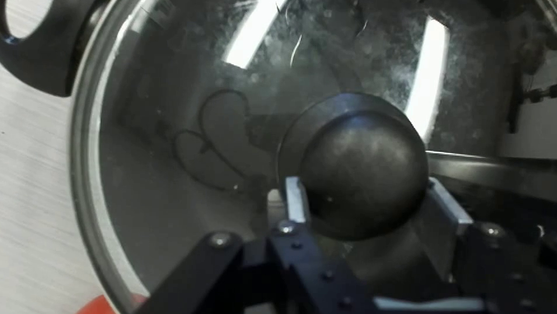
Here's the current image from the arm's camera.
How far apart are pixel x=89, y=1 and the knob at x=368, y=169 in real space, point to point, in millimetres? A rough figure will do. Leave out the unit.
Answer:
162
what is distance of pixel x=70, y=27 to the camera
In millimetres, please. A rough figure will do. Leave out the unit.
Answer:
213
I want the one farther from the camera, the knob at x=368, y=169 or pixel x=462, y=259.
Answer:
knob at x=368, y=169
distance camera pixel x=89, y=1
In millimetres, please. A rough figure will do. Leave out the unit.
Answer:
213
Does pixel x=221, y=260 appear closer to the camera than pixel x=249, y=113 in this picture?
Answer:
Yes.
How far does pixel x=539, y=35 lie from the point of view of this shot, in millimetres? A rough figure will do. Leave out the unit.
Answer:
197
